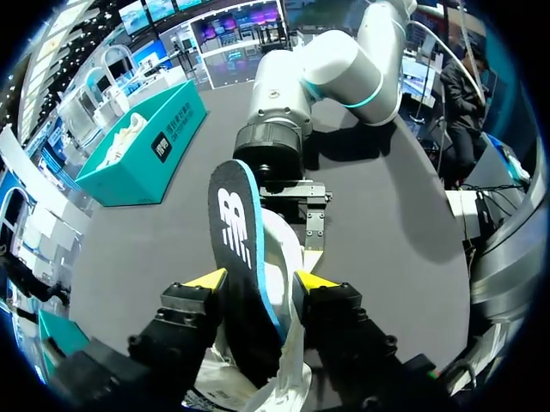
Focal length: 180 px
[request] Camera-to-spot at x=162, y=189 range (mm)? Just the number.
[reply] 357
[request] Camera-to-spot at x=336, y=335 range (mm)? Just the number.
[reply] 56
[request] Camera-to-spot at x=260, y=113 range (mm)? Just the number.
[reply] 219
[request] Camera-to-spot at x=308, y=152 range (mm)? Just the number.
[reply] 350
[request] Camera-to-spot at x=331, y=210 range (mm)? Just the number.
[reply] 273
[request] Camera-to-spot at x=392, y=318 range (mm)? Just the number.
[reply] 166
[request] depth from camera for the spot at x=178, y=63
Use mm. Just the number.
[reply] 3951
[request] How distant is the spot at x=162, y=189 from the spot at x=260, y=113 (mm)? Just the number.
[reply] 278
